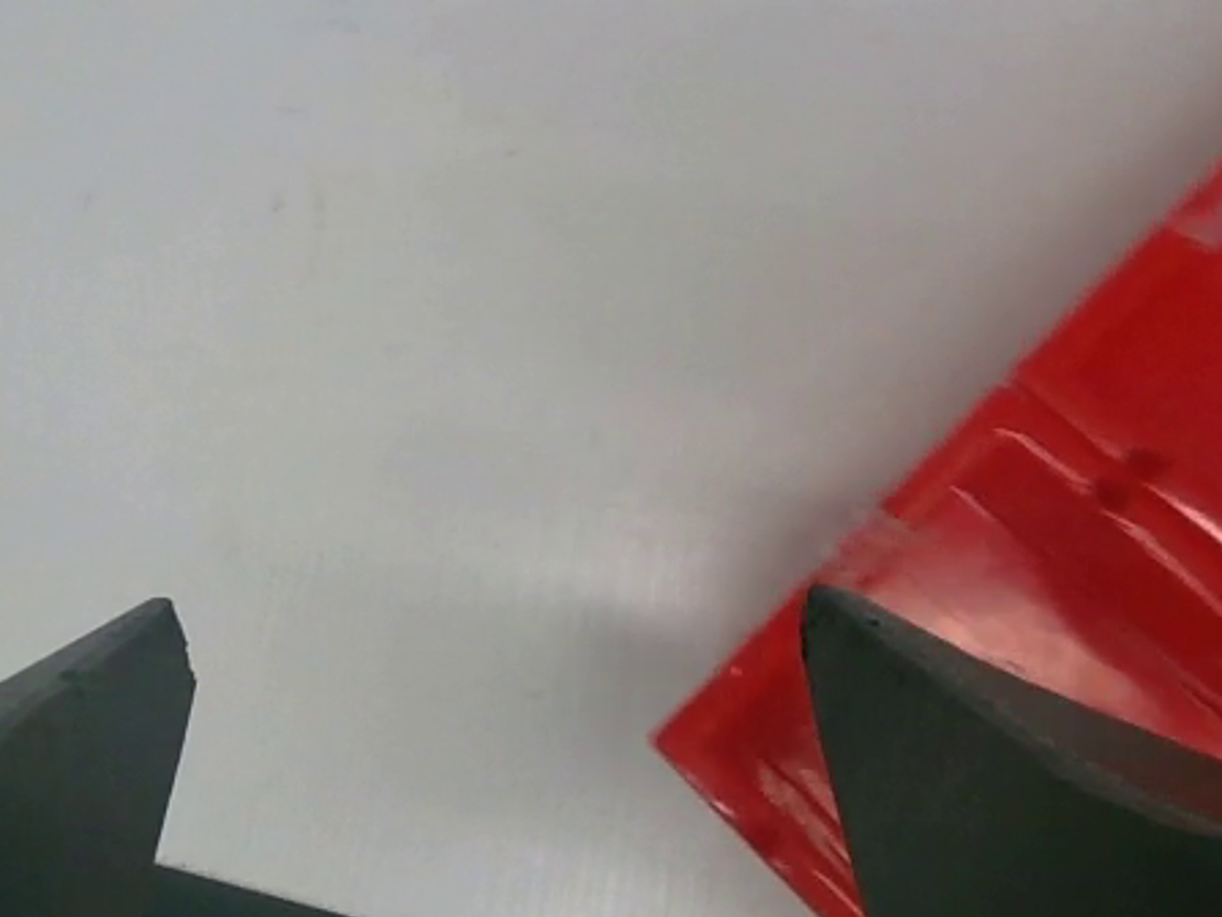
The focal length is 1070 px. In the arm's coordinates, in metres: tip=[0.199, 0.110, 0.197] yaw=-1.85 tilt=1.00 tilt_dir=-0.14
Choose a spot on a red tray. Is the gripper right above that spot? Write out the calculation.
Red tray: pixel (1141, 530)
Where the gripper would land: (635, 604)
Error right in the picture ≈ 0.121 m
Error up in the picture ≈ 0.016 m
Picture right, in the arm's axes = (cos(yaw), sin(yaw)) = (cos(-1.85), sin(-1.85)) = (-0.276, -0.961)
Picture up, in the arm's axes = (-sin(yaw), cos(yaw)) = (0.961, -0.276)
Move = error right × picture right + error up × picture up = 0.121 × (-0.276, -0.961) + 0.016 × (0.961, -0.276) = (-0.018, -0.121) m
New position = tip + move = (0.199, 0.110) + (-0.018, -0.121) = (0.181, -0.011) m
Distance to move = √((-0.018)² + (-0.121)²) = 0.122 m
Lined up (within 0.02 m)? 0.122 ≥ 0.02, so no
